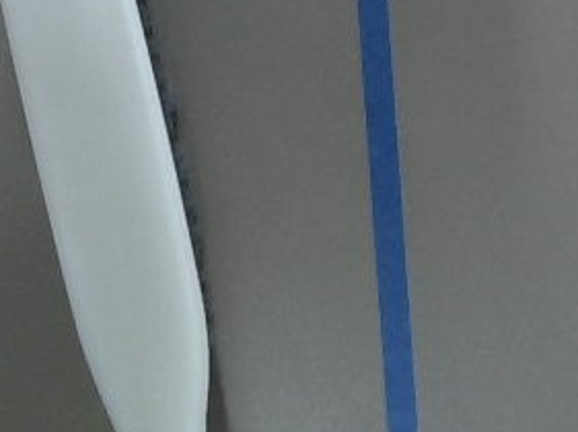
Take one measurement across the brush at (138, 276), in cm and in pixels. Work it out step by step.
Real span ~ 4.2 cm
Edge pixels: (69, 292), (195, 264)
Span in the image = sqrt((195 - 69)**2 + (292 - 264)**2) = 129 px
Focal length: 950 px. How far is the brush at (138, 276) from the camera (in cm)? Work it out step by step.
Distance = focal length * real span / span in the image = 950 * 4.2 / 129 = 30.9 cm
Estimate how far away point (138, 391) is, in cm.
31.1
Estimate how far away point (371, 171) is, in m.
0.321
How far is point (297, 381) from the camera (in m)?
0.327
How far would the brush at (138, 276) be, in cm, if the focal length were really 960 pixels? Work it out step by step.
Distance = focal length * real span / span in the image = 960 * 4.2 / 129 = 31.3 cm
